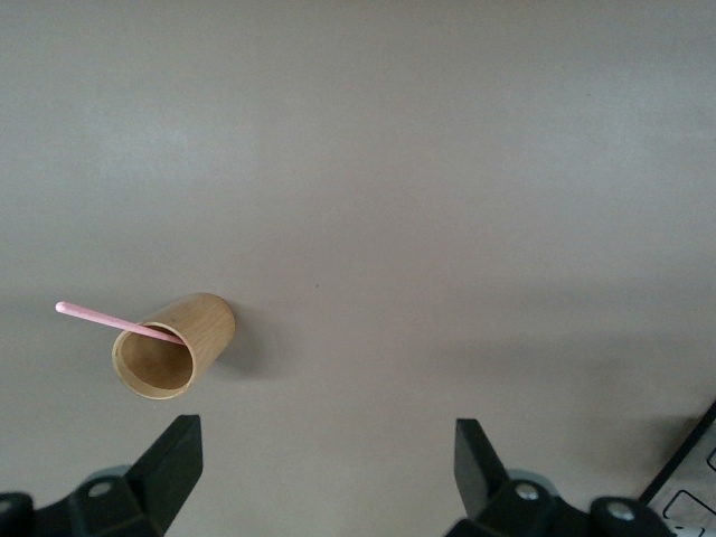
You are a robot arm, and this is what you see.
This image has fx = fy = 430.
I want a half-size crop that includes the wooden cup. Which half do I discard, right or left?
right
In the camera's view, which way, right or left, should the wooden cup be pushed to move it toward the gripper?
right
